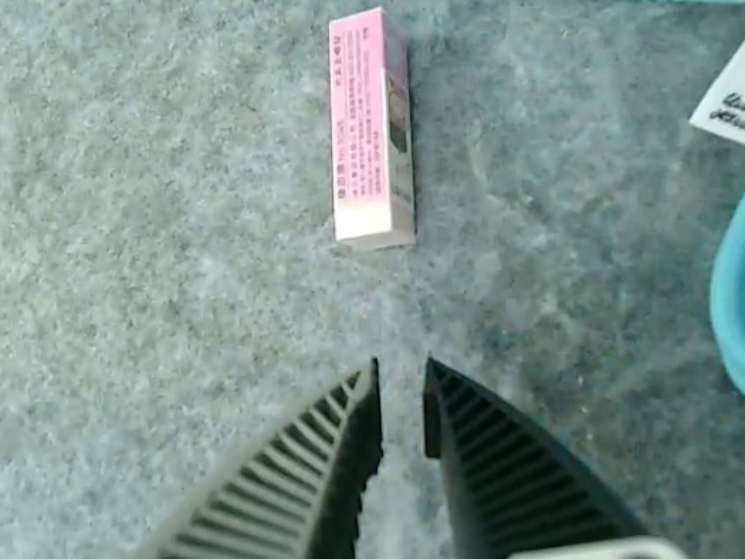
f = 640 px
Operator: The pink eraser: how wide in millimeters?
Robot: About 20 millimeters, judging by the image.
